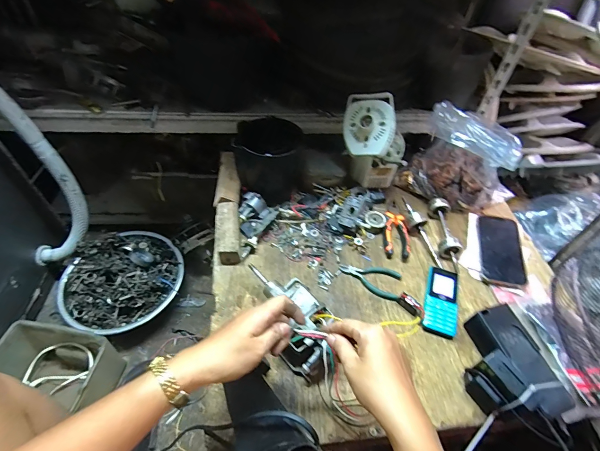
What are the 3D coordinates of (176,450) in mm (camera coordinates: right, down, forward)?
(-261, 476, 695)

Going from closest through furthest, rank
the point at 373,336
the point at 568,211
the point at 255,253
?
the point at 373,336 < the point at 255,253 < the point at 568,211

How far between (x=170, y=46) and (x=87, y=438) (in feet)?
2.334

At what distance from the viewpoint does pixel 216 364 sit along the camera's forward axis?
1.071 ft

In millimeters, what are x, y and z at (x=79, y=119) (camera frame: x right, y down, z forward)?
(-498, -239, 743)

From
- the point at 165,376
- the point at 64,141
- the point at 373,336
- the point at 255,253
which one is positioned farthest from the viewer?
the point at 64,141

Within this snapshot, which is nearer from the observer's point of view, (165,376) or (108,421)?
(108,421)

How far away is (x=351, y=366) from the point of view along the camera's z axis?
0.336 m

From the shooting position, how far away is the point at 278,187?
2.277 ft

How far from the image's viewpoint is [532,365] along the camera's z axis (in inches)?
18.59

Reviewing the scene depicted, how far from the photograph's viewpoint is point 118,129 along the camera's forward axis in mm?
767

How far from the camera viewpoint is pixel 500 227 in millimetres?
674

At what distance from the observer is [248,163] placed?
2.154ft

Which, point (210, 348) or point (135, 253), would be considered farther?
point (135, 253)

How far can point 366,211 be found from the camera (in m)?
0.698

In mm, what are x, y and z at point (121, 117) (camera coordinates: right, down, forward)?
(-407, -245, 748)

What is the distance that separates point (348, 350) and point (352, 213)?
0.348 m

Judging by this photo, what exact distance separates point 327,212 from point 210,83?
407 mm

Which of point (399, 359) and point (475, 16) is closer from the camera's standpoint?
point (399, 359)

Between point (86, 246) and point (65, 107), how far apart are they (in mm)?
341

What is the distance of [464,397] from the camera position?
490 mm

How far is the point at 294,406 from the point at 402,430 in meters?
0.222

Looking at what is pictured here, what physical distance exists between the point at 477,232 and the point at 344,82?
1.482 feet
